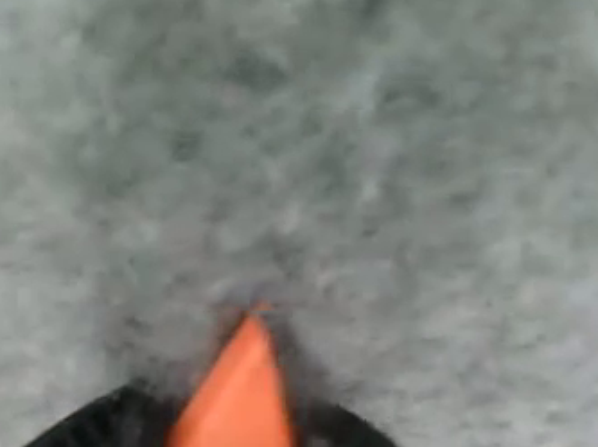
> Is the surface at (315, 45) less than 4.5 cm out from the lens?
no
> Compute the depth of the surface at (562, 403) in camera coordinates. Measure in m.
0.113
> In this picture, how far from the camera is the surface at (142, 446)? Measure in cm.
10.5
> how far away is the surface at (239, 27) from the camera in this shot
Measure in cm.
8.4
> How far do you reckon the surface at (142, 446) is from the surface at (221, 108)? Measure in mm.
47
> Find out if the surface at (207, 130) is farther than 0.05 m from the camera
yes
